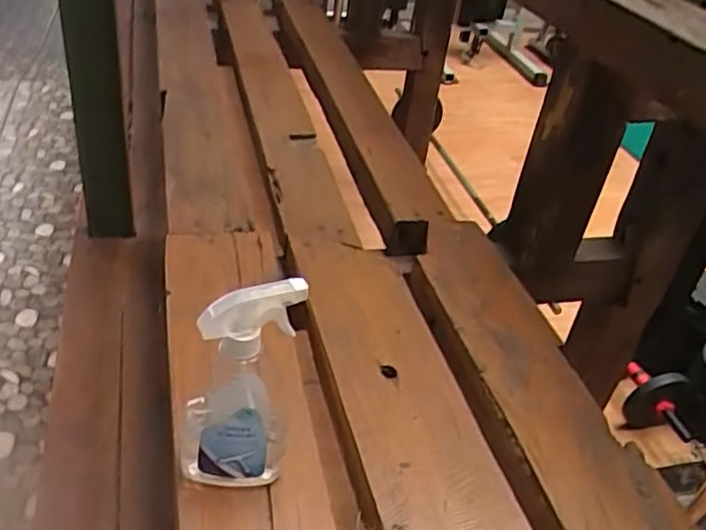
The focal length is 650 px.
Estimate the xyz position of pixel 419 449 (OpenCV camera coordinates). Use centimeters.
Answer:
(6.9, 19.3, 68.1)

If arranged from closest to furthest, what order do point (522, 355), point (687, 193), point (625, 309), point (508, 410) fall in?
1. point (508, 410)
2. point (522, 355)
3. point (687, 193)
4. point (625, 309)

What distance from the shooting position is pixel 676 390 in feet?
5.242

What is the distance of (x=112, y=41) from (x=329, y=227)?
1.536 ft

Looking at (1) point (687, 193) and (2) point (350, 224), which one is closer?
(2) point (350, 224)

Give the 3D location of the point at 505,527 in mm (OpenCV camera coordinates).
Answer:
(144, 248, 617)

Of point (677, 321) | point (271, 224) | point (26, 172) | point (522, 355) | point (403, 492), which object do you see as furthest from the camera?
point (26, 172)

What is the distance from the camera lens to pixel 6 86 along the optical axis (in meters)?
2.445

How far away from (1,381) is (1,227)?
570mm

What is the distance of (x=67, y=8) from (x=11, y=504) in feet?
2.794

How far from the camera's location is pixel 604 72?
97.9 cm

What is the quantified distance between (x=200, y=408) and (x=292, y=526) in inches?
5.47

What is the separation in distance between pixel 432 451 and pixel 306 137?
0.684 meters

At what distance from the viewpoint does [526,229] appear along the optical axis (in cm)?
113.6

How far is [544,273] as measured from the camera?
43.67 inches

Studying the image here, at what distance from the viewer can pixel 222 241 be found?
91.6 centimetres

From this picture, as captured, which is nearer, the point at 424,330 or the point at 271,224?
the point at 424,330

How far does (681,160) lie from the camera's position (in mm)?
1070

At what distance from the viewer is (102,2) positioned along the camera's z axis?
983 millimetres

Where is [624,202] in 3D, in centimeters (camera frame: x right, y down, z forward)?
(57.2, -13.2, 137.4)

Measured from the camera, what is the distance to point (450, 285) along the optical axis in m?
0.891

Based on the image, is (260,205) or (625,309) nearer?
(260,205)

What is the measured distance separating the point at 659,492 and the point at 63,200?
1678 mm
